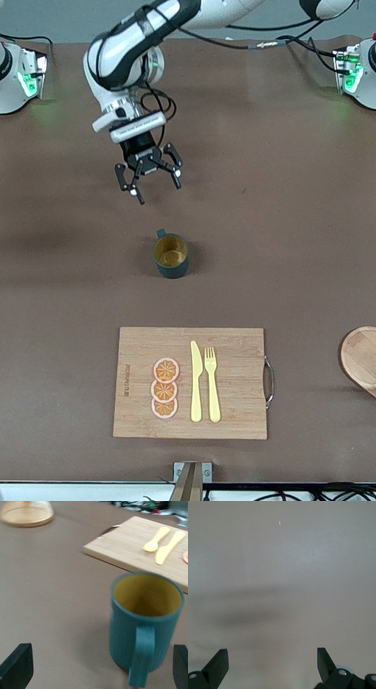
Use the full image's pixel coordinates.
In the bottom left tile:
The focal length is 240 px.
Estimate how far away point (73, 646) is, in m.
0.312
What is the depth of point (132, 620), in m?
0.238
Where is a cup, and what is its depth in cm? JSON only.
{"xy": [146, 621], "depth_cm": 23.2}
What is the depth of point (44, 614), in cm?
35.6
